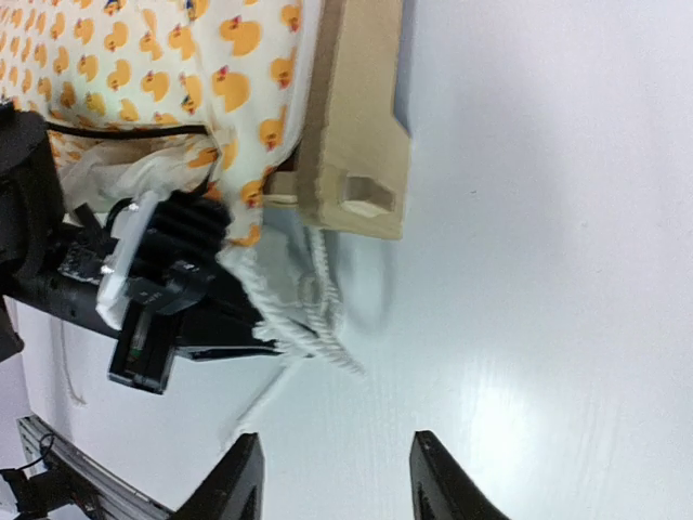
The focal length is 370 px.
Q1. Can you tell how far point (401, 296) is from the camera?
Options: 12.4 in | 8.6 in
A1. 8.6 in

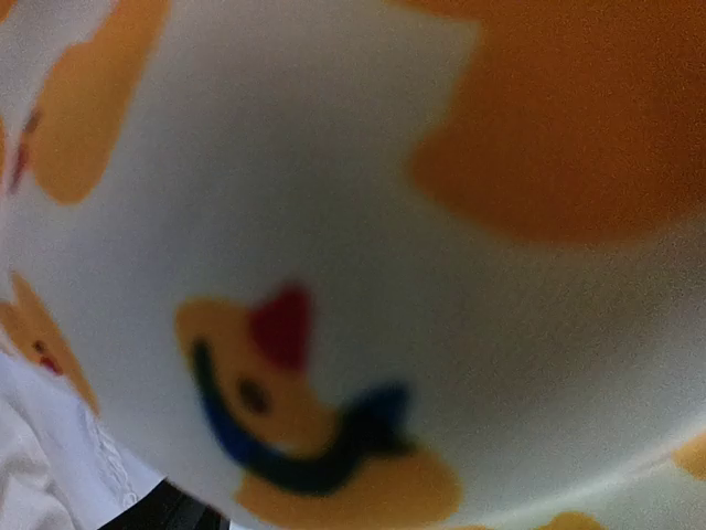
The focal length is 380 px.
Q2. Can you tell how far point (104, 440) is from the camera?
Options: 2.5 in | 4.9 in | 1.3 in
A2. 4.9 in

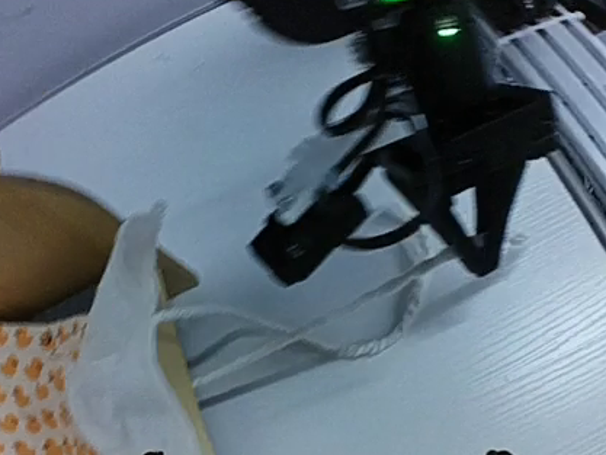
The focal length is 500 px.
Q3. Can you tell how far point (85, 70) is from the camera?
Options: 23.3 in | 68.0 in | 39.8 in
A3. 23.3 in

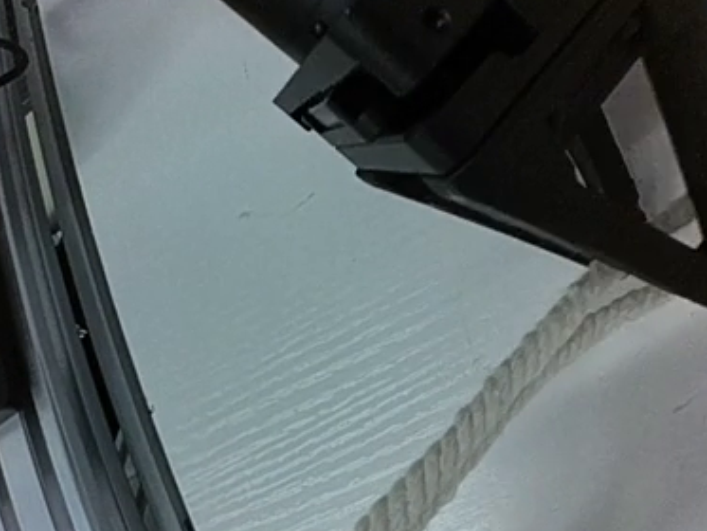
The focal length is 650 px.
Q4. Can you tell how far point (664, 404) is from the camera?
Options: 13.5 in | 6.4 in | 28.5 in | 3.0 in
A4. 6.4 in

